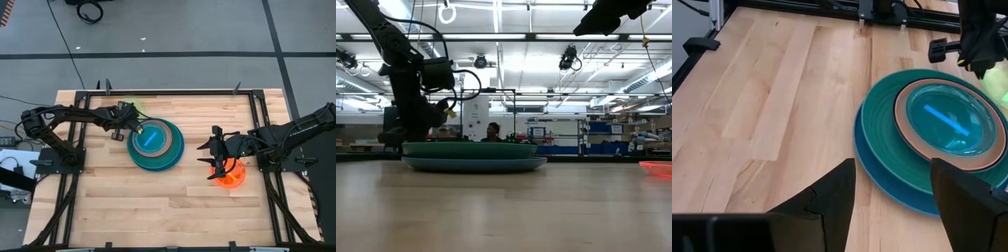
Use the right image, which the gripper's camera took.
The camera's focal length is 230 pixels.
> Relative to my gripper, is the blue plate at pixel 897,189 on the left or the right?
right
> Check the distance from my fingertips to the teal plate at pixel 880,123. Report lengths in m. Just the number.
0.246
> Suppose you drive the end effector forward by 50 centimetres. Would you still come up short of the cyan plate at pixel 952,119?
nope
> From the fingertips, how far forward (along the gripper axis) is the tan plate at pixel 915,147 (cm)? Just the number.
19.3
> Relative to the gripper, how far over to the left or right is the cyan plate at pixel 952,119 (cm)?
right by 12.1
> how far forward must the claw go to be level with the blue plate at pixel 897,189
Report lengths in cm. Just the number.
16.0
